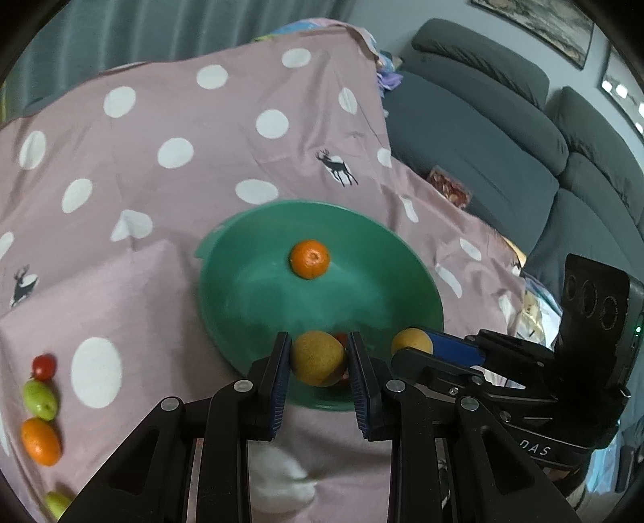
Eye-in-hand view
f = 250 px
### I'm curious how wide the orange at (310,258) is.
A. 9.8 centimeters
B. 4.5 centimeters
B

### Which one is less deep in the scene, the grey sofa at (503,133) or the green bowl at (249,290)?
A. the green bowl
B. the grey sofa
A

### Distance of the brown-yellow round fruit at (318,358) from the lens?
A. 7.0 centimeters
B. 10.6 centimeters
B

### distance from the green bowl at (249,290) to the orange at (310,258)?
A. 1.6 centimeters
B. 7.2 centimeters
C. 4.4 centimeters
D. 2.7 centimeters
B

